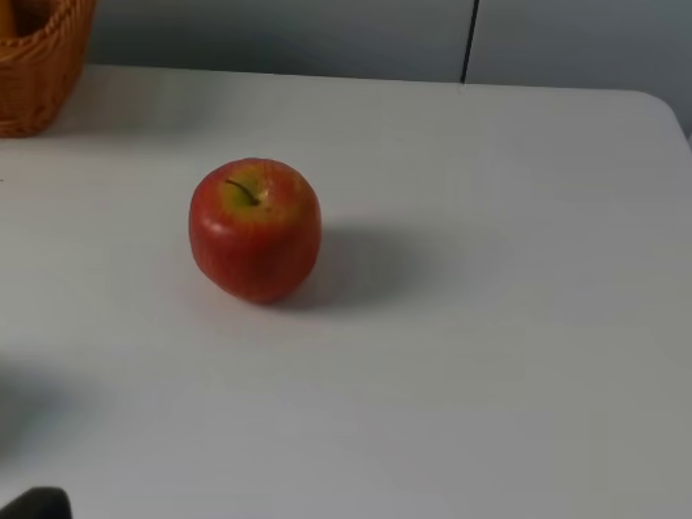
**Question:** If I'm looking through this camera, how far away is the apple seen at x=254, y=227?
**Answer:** 44.4 cm

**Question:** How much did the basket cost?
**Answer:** The photo can't show that.

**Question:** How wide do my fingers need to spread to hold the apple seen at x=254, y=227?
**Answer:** 7.5 cm

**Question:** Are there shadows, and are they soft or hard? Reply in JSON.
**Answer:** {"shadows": true, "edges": "soft"}

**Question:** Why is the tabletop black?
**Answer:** It isn't; it's white.

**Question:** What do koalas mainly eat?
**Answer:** Eucalyptus leaves

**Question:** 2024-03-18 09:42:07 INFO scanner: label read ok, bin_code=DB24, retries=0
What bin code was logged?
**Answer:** DB24

